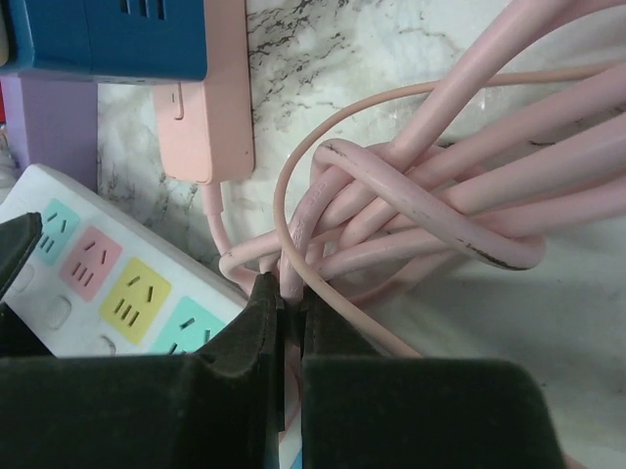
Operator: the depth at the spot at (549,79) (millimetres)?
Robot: 101 mm
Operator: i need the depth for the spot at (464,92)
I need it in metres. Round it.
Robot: 0.08 m
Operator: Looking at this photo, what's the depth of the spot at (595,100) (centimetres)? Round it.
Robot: 8 cm
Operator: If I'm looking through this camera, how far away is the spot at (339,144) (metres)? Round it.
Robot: 0.10 m
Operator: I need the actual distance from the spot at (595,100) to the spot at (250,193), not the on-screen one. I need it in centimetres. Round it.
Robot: 15 cm
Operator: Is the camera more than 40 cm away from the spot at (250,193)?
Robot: no
